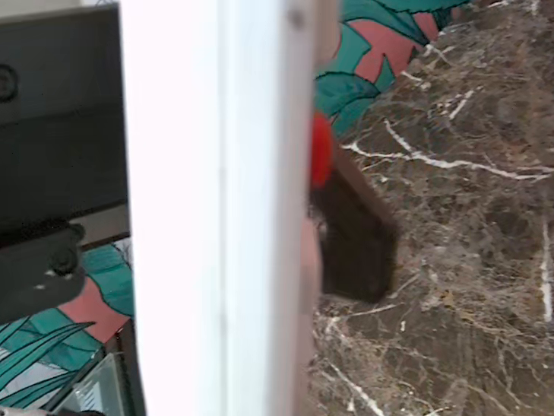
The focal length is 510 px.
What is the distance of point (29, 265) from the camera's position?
126 mm

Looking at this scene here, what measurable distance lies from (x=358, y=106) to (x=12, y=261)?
68.5cm

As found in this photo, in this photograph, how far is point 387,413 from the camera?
41.2 cm

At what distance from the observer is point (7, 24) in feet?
0.36

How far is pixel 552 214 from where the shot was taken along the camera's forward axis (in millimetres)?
443

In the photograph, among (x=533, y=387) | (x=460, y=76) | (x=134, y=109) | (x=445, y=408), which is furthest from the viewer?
(x=460, y=76)

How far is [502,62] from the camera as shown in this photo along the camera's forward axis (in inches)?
23.58

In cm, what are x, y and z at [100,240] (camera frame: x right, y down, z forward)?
(-5.1, 0.9, 14.1)

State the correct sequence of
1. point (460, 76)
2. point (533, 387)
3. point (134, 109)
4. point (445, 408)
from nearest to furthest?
point (134, 109) → point (533, 387) → point (445, 408) → point (460, 76)

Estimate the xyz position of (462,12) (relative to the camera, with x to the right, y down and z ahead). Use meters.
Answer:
(0.228, -0.228, 0.708)

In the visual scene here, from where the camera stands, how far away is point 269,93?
0.162 feet

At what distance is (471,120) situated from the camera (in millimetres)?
569

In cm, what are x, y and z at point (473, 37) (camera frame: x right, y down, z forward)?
(22.5, -18.5, 65.9)

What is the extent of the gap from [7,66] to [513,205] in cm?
44.4

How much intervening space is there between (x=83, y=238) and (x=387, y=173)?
492mm

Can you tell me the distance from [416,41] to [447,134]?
0.799 feet

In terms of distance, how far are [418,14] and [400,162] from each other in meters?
0.26

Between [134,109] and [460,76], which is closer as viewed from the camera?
[134,109]

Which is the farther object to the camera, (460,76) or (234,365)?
(460,76)

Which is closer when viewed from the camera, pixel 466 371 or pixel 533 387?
pixel 533 387

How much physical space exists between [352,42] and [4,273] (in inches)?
26.30

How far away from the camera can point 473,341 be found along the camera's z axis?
0.41 meters

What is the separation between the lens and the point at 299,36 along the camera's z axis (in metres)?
0.05
